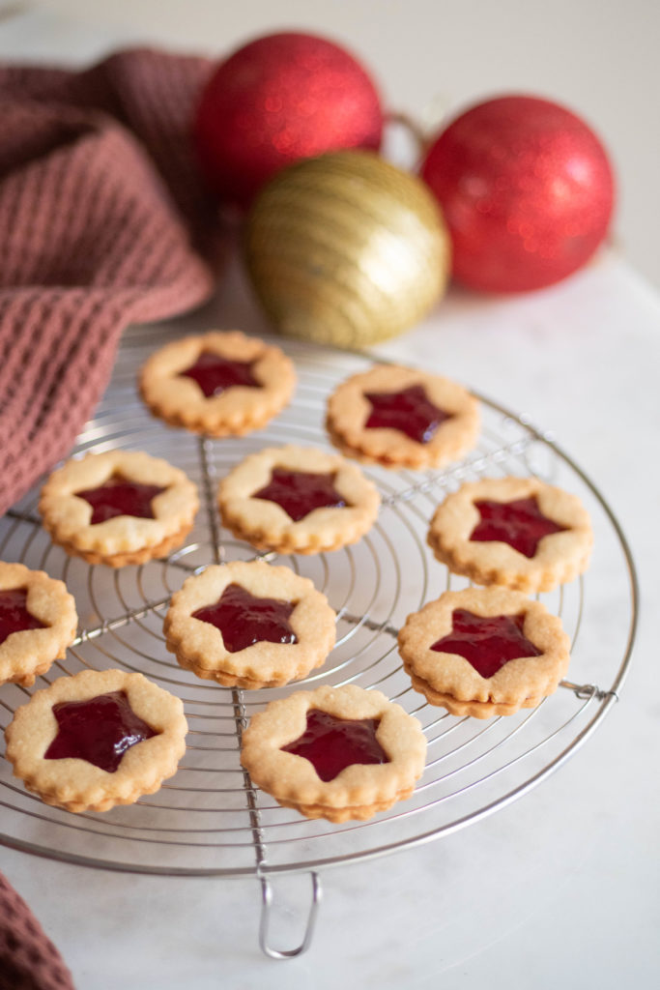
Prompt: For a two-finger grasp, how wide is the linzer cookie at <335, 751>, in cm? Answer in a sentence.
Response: A grasp on the linzer cookie at <335, 751> requires a jaw opening of about 5 centimeters.

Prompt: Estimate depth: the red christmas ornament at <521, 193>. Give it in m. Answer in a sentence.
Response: In camera coordinates, the red christmas ornament at <521, 193> has a depth of 0.62 meters.

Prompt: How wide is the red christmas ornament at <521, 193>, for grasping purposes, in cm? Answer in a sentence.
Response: Edge to edge, the red christmas ornament at <521, 193> spans 8 centimeters.

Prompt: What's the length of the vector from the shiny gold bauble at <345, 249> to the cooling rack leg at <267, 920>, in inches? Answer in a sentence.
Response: In the real scene, the shiny gold bauble at <345, 249> and the cooling rack leg at <267, 920> are separated by 11 inches, point to point.

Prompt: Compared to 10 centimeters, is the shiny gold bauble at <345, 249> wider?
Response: No.

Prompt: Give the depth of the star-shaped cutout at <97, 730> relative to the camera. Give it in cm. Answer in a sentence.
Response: The range from the camera to the star-shaped cutout at <97, 730> is 43 centimeters.

